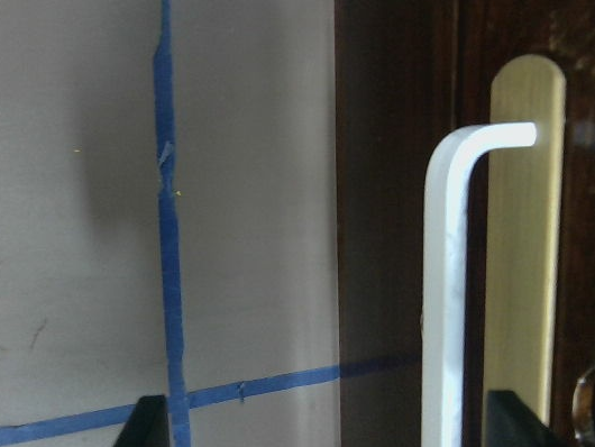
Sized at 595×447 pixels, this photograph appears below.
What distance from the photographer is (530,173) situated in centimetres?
16.6

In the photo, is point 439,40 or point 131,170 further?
point 131,170

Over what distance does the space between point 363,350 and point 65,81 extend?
0.713 ft

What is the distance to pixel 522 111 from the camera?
17.0 cm

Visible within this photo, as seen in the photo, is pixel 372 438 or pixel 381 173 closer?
pixel 381 173

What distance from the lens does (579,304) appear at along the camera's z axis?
0.519 feet

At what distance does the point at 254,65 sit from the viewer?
293mm

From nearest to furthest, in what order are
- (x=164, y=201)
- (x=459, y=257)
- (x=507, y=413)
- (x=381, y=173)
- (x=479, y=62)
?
(x=507, y=413) < (x=459, y=257) < (x=479, y=62) < (x=381, y=173) < (x=164, y=201)

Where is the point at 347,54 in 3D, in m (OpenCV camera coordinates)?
(0.028, -0.095, 0.292)

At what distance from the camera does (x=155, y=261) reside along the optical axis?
0.946 feet

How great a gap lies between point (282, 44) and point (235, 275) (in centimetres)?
13.6

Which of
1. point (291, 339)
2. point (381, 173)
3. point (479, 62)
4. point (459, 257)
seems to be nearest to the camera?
point (459, 257)

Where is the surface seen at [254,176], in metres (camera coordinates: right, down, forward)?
(-0.025, -0.027, 0.302)

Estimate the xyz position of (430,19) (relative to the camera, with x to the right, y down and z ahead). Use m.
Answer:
(0.055, -0.084, 0.216)

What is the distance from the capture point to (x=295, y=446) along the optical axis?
13.15 inches

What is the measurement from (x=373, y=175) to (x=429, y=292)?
11.4 cm

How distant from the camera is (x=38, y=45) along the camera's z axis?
25.5cm

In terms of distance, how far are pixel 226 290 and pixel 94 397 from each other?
0.303 ft

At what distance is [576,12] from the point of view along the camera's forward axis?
15.6 cm

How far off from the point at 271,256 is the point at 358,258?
0.052 m

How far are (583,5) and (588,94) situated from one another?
0.088 ft

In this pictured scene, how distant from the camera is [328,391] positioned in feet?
1.106

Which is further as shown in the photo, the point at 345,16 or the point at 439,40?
the point at 345,16
